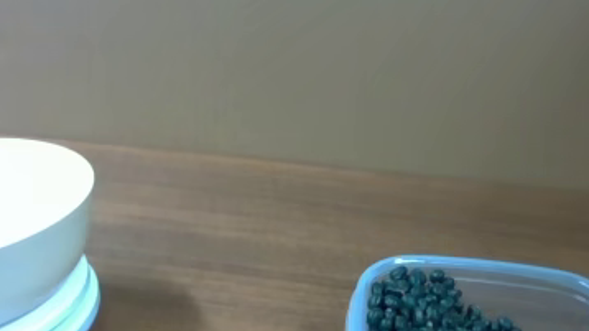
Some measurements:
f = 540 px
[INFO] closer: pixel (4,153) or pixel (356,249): Pixel (4,153)
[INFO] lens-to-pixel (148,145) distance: 672 millimetres
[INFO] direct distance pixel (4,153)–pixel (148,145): 274 millimetres
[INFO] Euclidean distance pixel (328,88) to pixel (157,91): 201 millimetres
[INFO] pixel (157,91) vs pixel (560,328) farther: Pixel (157,91)
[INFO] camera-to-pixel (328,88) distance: 604 millimetres
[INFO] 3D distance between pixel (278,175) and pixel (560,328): 359 millimetres
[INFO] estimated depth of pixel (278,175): 612 millimetres
